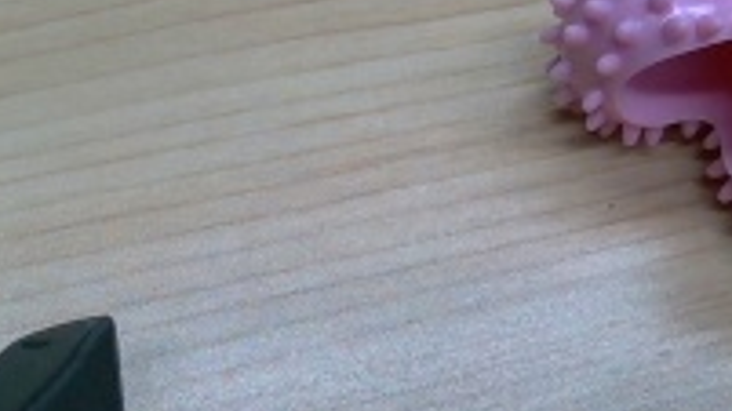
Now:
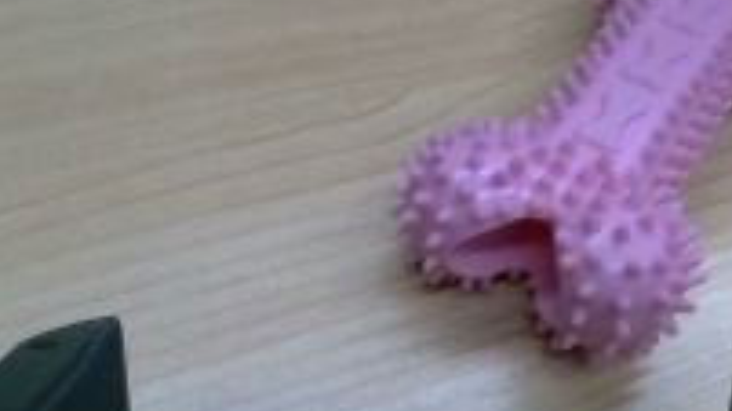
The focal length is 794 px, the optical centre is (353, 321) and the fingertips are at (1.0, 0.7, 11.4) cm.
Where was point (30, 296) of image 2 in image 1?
[79, 118]
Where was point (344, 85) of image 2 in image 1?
out of view
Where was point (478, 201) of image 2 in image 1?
[674, 13]
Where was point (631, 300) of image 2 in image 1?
out of view
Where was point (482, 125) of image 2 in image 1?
out of view
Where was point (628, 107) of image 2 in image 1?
out of view
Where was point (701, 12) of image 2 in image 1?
out of view
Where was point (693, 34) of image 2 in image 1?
out of view
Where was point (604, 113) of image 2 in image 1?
out of view
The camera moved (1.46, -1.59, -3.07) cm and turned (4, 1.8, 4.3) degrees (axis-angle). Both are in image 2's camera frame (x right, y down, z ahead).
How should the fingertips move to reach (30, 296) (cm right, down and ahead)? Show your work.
Match in image 1: (79, 118)
Lens distortion: small
Without the rotation = (79, 118) rotated by (-4, -1.8, -4.3) degrees = (43, 196)
Parallax in y = 196 − 296 = -100 px
Pixels from centre = 196 − 321 = -125 px
Depth = (focal length × move down − pixels from centre × move ahead) / parallax = (794 × (-1.59) − (-125) × (-3.07)) / (-100) = (-1262.46 − 383.75) / (-100) = -1646.21 / (-100) = 16.5 cm
Right of the camera = (x − centre x) × depth / focal length = (30 − 353) × 16.5 / 794 = -6.7 cm
Down from the camera = (y − centre y) × depth / focal length = (296 − 321) × 16.5 / 794 = -0.5 cm
From the fingertips = (right, down, depth) − fingertips = (-6.7, -0.5, 16.5) − (1.0, 0.7, 11.4) = (-7.7, -1.2, 5.1) cm
Would the fingertips close on that exact spot? no
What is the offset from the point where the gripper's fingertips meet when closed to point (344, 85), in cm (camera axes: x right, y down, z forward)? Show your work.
Match in image 1: out of view, so can't triangulate
Depth by eye ≈ 19.5 cm
Right of the camera = (x − centre x) × depth / focal length = (344 − 353) × 19.5 / 794 = -0.2 cm
Down from the camera = (y − centre y) × depth / focal length = (85 − 321) × 19.5 / 794 = -5.8 cm
From the fingertips = (right, down, depth) − fingertips = (-0.2, -5.8, 19.5) − (1.0, 0.7, 11.4) = (-1.2, -6.5, 8.1) cm
Would the fingertips close on that exact spot? no
